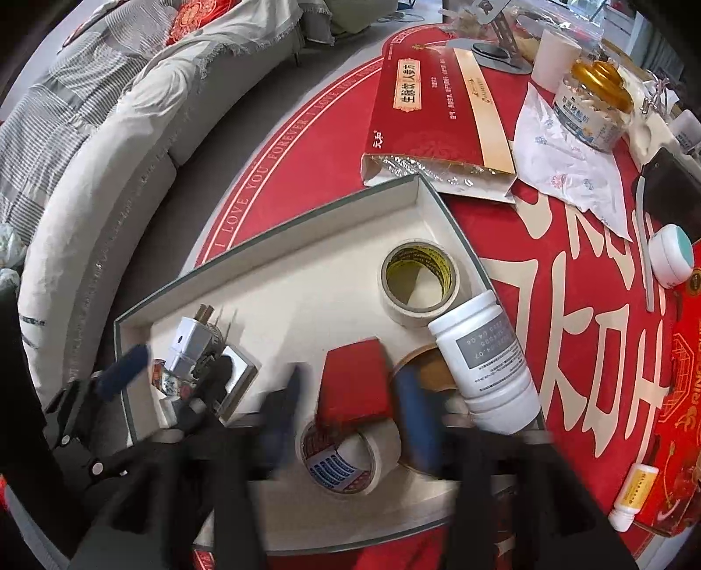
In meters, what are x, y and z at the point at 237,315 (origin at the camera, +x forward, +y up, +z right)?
(0.187, -0.011, -0.086)

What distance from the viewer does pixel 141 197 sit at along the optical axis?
563mm

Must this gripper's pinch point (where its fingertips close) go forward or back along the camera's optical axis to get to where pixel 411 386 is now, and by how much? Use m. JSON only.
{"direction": "back", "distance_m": 0.031}

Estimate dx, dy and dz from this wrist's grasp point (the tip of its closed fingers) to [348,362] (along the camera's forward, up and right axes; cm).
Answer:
(1.7, 0.2, -0.3)

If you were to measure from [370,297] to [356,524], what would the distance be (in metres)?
0.158

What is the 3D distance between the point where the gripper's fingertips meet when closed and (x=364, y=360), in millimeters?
16

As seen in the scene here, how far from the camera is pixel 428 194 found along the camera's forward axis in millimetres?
162

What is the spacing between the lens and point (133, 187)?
0.513m

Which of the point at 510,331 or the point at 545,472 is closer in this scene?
the point at 545,472

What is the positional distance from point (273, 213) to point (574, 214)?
0.878 feet

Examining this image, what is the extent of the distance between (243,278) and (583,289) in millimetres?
268

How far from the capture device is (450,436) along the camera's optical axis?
0.237 feet

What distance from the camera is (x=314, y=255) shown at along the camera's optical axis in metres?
0.191

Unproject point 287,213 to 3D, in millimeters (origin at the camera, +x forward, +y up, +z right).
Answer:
(210, 71, -54)

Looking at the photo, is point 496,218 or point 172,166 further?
point 172,166

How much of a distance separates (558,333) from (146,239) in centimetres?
114.1

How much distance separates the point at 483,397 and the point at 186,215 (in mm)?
983

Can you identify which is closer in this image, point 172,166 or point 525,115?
point 525,115

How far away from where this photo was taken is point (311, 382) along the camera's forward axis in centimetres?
16.7

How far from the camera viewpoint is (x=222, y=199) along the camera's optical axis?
770 mm

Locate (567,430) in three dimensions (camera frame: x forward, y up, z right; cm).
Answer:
(13.2, -9.4, 15.5)

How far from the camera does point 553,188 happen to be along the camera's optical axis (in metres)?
0.179

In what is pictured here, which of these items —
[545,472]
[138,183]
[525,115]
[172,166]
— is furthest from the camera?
[172,166]

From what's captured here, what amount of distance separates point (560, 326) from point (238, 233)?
0.872 feet

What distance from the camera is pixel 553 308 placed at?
15.8 cm

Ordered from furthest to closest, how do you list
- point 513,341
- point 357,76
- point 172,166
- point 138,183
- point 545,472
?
1. point 172,166
2. point 138,183
3. point 357,76
4. point 513,341
5. point 545,472

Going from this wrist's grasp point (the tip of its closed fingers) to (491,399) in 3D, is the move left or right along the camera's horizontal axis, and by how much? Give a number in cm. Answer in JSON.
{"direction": "right", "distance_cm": 6.2}
